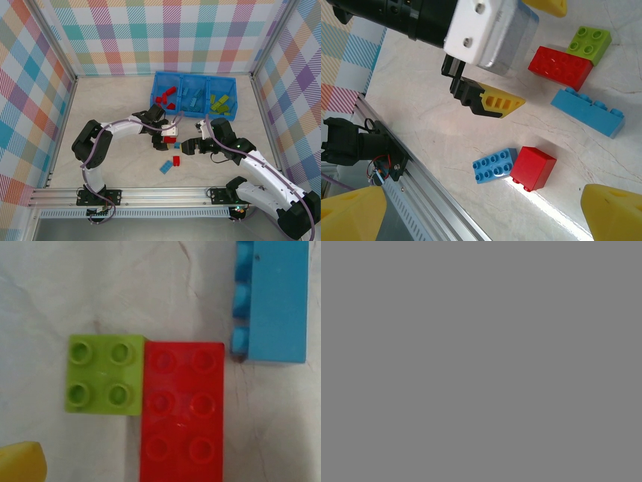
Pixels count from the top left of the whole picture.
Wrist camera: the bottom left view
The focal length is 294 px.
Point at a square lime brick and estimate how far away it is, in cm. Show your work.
Pixel: (104, 374)
Endpoints: (103, 414), (108, 334)
Span in pixels = sqrt((108 - 103)**2 + (414 - 334)**2) = 80 px
Real span ~ 3.1 cm
Depth = focal length * real span / span in pixels = 294 * 3.1 / 80 = 11.4 cm
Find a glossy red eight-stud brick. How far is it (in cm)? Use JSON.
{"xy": [181, 426], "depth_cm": 11.1}
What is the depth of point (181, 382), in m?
0.112
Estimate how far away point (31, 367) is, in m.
0.139
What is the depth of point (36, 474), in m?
0.089
